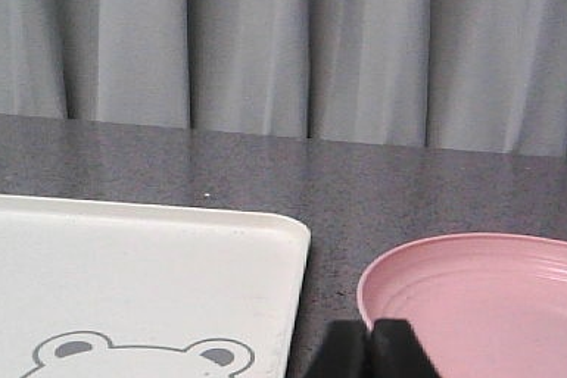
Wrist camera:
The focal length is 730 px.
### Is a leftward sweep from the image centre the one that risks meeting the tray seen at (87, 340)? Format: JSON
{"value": "yes"}

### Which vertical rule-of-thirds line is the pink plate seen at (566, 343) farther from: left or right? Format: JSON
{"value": "left"}

